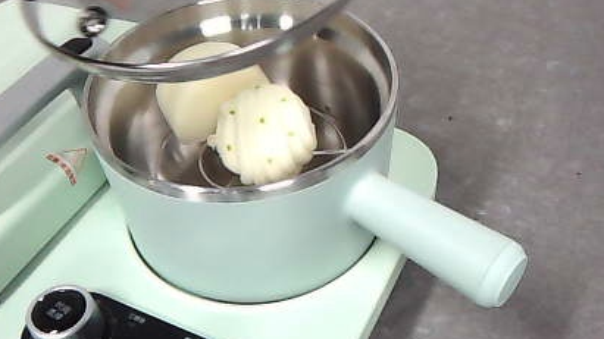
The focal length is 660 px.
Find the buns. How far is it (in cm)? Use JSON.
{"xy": [232, 119], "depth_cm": 34.4}
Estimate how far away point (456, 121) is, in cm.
51.7
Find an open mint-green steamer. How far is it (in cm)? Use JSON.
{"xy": [259, 234], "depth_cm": 30.6}
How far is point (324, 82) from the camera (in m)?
0.375
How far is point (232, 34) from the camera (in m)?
0.382
